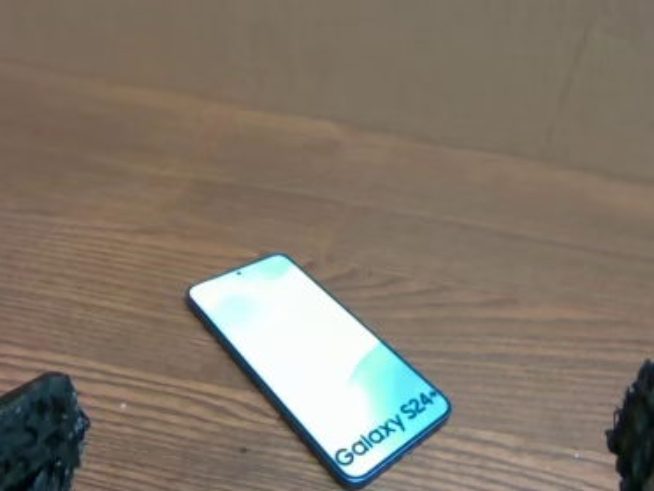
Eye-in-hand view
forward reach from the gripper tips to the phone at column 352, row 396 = 6 inches
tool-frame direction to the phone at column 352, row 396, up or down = down
